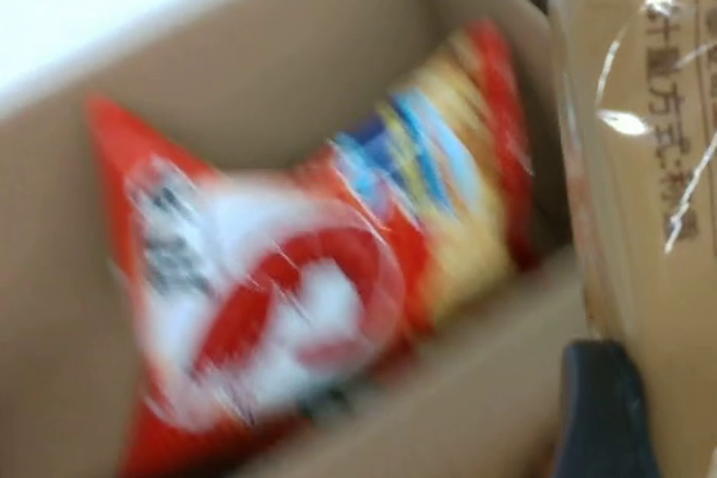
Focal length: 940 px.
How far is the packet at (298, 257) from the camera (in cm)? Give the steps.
Real span ≈ 15.9 cm
Opposite edges: (128, 291), (528, 212)
Apparent span = sqrt((528 - 128)^2 + (291 - 212)^2) = 408 px
Distance = focal length * real span / apparent span = 940 * 15.9 / 408 = 36.6 cm
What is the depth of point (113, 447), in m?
0.436
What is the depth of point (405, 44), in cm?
45.7
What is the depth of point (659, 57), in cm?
11.1
